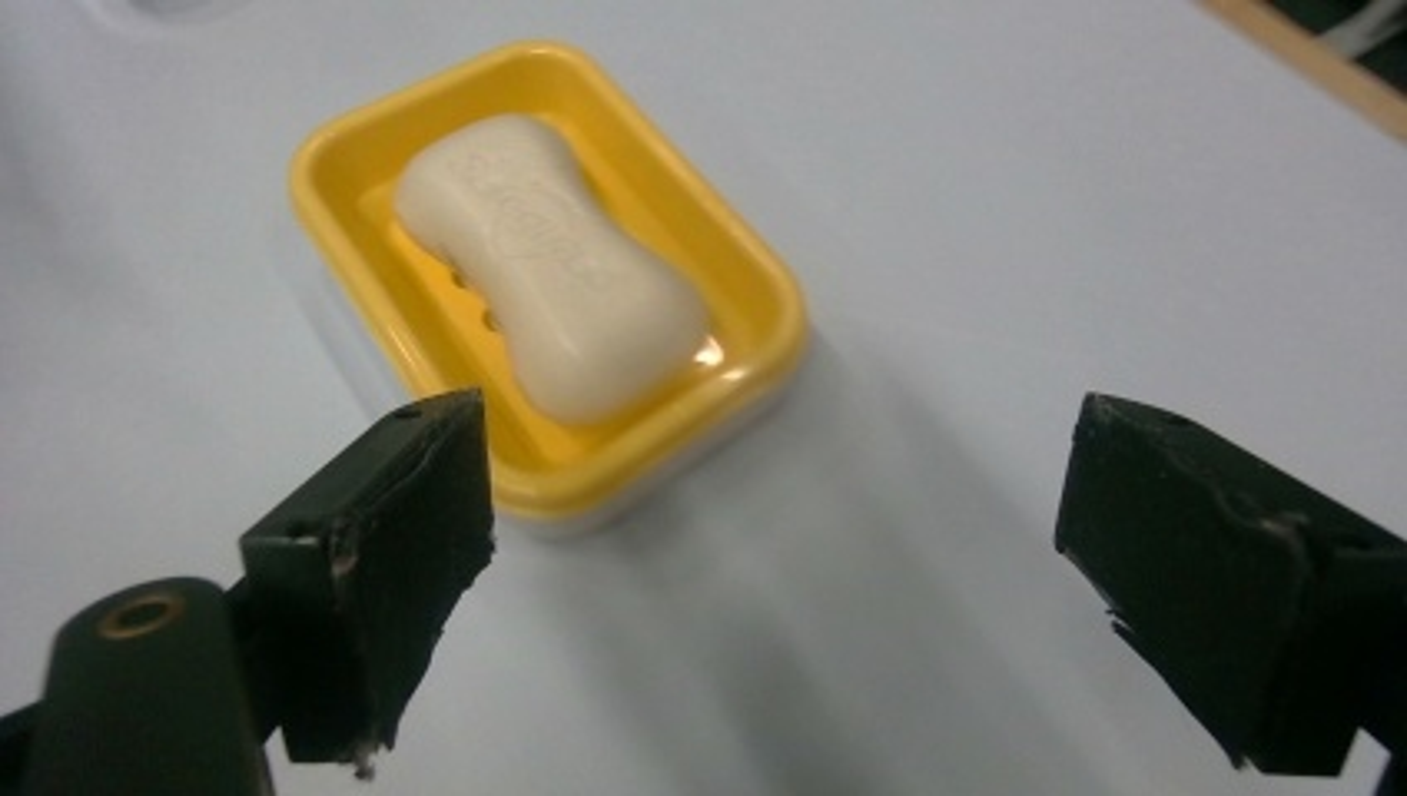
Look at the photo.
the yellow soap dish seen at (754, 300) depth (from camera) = 190 millimetres
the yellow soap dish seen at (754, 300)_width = 93 millimetres
